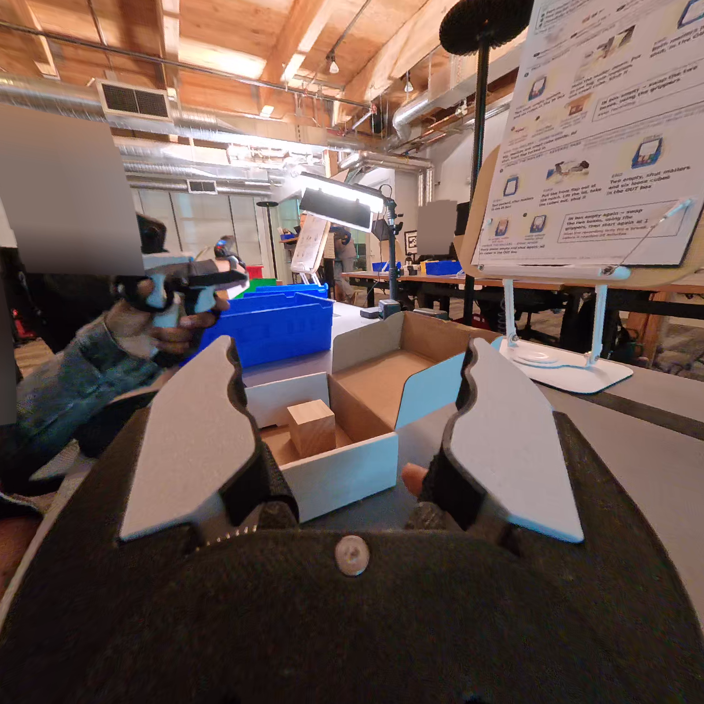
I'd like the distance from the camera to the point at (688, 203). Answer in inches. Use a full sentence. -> The estimated depth of the point at (688, 203) from the camera is 12.8in.
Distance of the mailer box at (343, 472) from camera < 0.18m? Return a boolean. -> false
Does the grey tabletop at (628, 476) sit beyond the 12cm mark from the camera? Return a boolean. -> true
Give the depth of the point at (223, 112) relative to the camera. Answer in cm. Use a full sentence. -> The estimated depth of the point at (223, 112) from the camera is 395.1cm.
